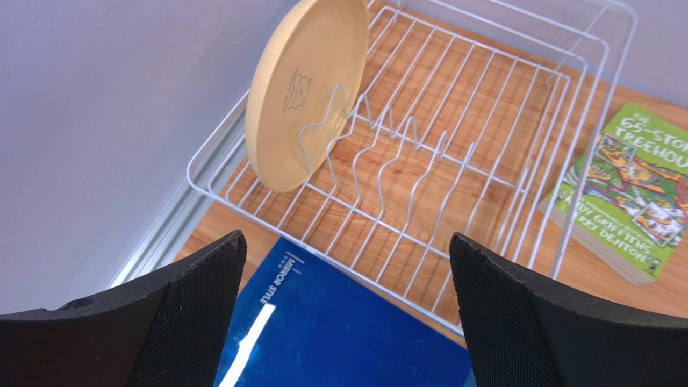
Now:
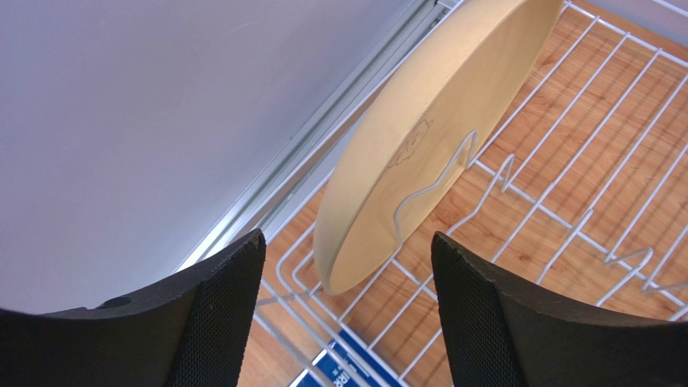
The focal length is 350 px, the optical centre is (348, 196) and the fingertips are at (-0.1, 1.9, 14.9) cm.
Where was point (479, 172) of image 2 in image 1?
[361, 124]
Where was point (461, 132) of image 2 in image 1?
[332, 86]
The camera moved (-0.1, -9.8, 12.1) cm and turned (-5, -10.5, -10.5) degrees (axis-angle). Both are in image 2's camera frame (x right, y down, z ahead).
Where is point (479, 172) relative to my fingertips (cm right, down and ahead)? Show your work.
Match in image 1: (361, 124)
Lens distortion: small
With the camera's turn undone = (361, 124) rotated by (5, 10.5, 10.5) degrees = (444, 99)
Parallax in y = 99 − 172 = -73 px
Pixels from centre = 99 − 196 = -97 px
Depth = (focal length × move down − pixels from centre × move ahead) / parallax = (350 × (-9.8) − (-97) × 12.1) / (-73) = (-3430 − (-1173.7)) / (-73) = -2256.3 / (-73) = 30.9 cm
Right of the camera = (x − centre x) × depth / focal length = (479 − 348) × 30.9 / 350 = 11.6 cm
Down from the camera = (y − centre y) × depth / focal length = (172 − 196) × 30.9 / 350 = -2.1 cm
Offset = (right, down, depth) − fingertips = (11.6, -2.1, 30.9) − (-0.1, 1.9, 14.9) = (11.7, -4.0, 16.0) cm
Between the fingers? no
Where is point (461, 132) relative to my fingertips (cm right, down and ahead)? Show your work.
Match in image 1: (332, 86)
Lens distortion: small
With the camera's turn undone = (332, 86) rotated by (5, 10.5, 10.5) degrees = (421, 55)
Parallax in y = 55 − 132 = -77 px
Pixels from centre = 55 − 196 = -141 px
Depth = (focal length × move down − pixels from centre × move ahead) / parallax = (350 × (-9.8) − (-141) × 12.1) / (-77) = (-3430 − (-1706.1)) / (-77) = -1723.9 / (-77) = 22.4 cm
Right of the camera = (x − centre x) × depth / focal length = (461 − 348) × 22.4 / 350 = 7.2 cm
Down from the camera = (y − centre y) × depth / focal length = (132 − 196) × 22.4 / 350 = -4.1 cm
Offset = (right, down, depth) − fingertips = (7.2, -4.1, 22.4) − (-0.1, 1.9, 14.9) = (7.3, -6.0, 7.5) cm
Between the fingers? no
